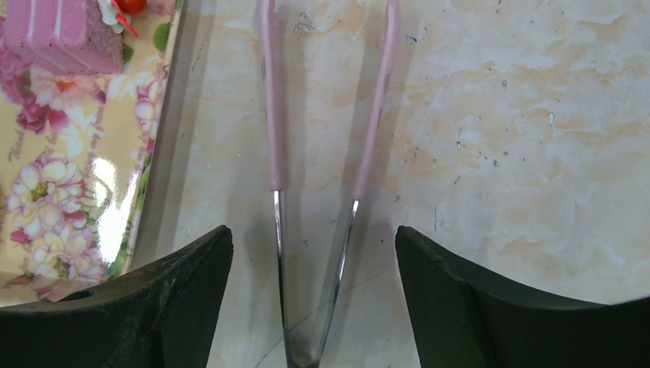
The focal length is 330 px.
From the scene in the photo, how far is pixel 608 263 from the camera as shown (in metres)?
0.17

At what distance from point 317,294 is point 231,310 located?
42 mm

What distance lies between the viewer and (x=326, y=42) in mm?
172

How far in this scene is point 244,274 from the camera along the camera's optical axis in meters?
0.16

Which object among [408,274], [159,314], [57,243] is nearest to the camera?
[159,314]

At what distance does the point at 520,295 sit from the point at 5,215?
0.21 metres

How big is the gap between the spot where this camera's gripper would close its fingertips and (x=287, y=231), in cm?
2.0

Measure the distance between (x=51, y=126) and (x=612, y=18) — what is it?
0.30 metres

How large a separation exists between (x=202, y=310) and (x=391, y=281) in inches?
3.53

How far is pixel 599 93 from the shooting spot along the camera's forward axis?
0.17 m

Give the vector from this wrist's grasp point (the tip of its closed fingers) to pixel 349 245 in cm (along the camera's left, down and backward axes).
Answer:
(-1.6, 0.9, -1.4)

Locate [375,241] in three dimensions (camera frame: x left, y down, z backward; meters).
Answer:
(-0.025, 0.027, -0.163)

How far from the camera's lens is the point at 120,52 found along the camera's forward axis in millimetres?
160

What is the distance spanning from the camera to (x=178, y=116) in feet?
0.55

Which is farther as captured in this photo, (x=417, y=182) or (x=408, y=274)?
(x=417, y=182)

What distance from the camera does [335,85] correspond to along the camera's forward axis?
0.17m

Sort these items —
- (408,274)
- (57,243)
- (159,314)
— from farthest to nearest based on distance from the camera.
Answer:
(57,243) → (408,274) → (159,314)

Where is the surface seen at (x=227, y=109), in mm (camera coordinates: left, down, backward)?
(50, -39, -167)

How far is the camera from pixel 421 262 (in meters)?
0.11

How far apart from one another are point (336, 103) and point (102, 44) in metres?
0.11

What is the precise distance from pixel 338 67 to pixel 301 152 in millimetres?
49

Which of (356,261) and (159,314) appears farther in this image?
(356,261)

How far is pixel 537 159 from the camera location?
170 mm

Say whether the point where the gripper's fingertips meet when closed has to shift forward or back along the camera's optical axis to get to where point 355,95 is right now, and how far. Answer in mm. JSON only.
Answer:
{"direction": "forward", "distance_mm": 21}

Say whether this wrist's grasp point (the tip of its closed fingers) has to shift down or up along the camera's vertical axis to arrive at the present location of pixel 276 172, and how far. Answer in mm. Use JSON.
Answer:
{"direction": "up", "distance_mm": 27}

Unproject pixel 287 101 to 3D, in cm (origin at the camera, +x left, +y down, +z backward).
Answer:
(1.9, -4.3, -16.9)

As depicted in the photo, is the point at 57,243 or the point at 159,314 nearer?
the point at 159,314
